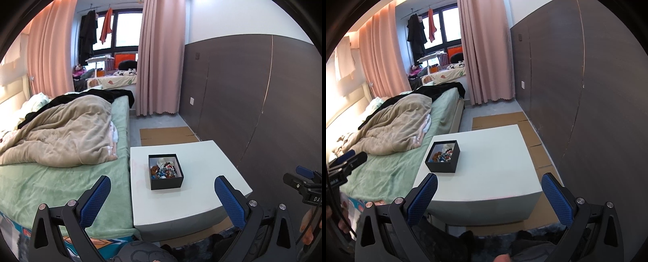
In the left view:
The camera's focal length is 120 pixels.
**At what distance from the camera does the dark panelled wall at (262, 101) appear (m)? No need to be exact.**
The dark panelled wall at (262, 101) sits about 0.59 meters away.

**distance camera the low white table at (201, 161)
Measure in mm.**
Estimated at 531 millimeters.

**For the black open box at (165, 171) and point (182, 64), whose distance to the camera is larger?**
Point (182, 64) is the more distant one.

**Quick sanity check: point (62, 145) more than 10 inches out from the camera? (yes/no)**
yes

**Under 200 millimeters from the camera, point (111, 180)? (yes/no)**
no

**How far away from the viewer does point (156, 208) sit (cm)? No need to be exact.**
Roughly 34 centimeters.

